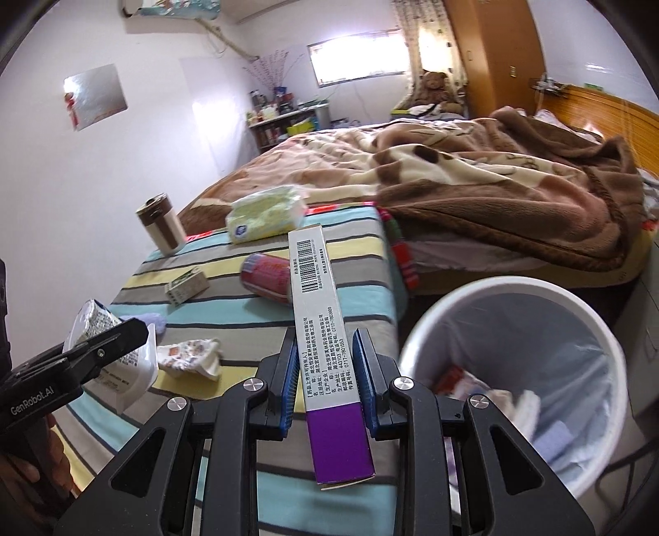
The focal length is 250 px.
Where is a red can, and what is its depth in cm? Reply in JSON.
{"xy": [264, 274], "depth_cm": 27.3}
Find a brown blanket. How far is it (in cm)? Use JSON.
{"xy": [506, 179], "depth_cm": 49.0}
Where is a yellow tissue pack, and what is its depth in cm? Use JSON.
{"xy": [275, 211], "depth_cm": 41.0}
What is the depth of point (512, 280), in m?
0.215
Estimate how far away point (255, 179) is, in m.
0.870
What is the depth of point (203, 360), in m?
0.218
